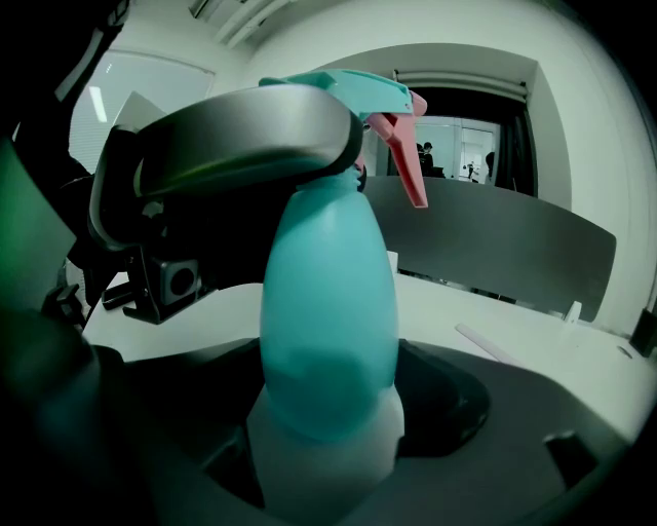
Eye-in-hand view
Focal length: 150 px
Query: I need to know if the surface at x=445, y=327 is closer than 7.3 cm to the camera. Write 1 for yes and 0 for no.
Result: 0
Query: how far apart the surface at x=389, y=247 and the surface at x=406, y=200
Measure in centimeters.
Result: Estimated: 12.3 cm.
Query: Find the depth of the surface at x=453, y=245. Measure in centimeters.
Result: 29.8 cm, roughly.
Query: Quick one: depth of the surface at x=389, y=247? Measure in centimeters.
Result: The depth is 38.9 cm.
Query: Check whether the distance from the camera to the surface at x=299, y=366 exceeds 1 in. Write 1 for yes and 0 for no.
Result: 1
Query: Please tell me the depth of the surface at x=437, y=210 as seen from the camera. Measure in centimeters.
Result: The surface at x=437, y=210 sits about 30.1 cm away.
